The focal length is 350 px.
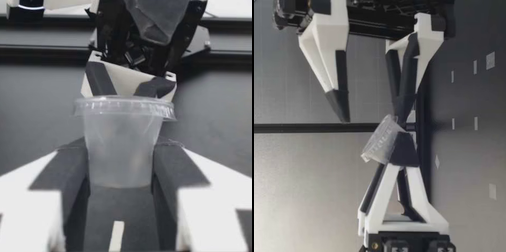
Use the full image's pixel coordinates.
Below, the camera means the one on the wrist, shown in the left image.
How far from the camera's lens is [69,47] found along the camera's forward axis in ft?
1.827

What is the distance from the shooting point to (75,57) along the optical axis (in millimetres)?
557

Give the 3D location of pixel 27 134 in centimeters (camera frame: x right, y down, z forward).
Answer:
(-10.8, 0.9, 38.7)

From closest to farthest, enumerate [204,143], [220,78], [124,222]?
[124,222]
[204,143]
[220,78]

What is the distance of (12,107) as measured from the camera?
17.18 inches

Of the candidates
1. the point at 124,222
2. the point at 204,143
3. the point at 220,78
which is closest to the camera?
the point at 124,222

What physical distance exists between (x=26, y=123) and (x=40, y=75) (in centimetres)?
12.6

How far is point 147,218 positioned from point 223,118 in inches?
6.66

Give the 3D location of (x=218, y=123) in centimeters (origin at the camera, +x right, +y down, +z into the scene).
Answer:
(10.3, -0.3, 39.3)

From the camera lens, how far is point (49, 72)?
1.701ft

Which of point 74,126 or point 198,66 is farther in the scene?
point 198,66

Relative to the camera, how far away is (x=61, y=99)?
1.469 feet

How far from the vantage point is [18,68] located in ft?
1.753

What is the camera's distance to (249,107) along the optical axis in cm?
42.1

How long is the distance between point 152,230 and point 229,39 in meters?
0.434

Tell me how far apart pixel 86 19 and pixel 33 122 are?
13.28 inches

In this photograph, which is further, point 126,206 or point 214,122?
point 214,122

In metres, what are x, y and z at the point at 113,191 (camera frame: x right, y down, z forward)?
(-0.011, 0.058, 0.313)

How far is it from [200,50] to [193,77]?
0.060m

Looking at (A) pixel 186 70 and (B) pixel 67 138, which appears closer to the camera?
(B) pixel 67 138

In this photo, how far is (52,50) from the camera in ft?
1.822

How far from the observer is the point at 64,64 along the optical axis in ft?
1.768

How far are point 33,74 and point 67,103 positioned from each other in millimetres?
107
